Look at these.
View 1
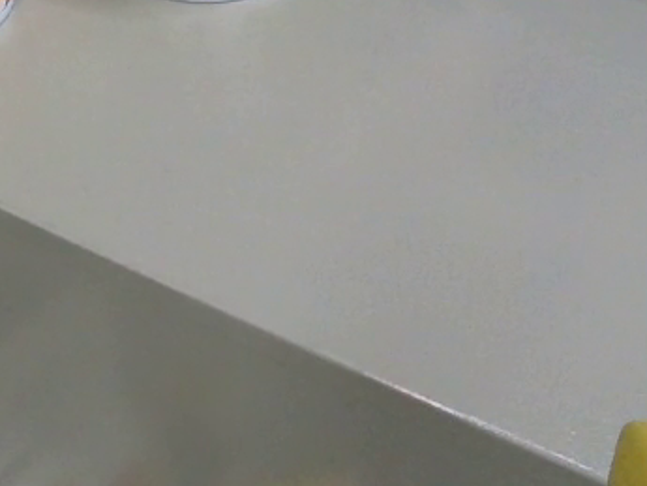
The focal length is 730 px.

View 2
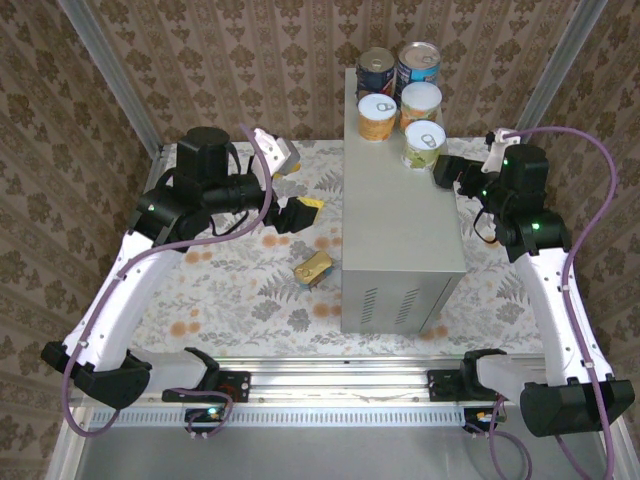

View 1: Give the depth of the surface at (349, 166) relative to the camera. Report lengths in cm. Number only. 21.8
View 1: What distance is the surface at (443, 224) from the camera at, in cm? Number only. 20.8
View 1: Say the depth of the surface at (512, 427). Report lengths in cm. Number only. 17.1
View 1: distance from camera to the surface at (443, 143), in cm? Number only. 22.9
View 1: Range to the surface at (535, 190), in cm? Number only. 22.0
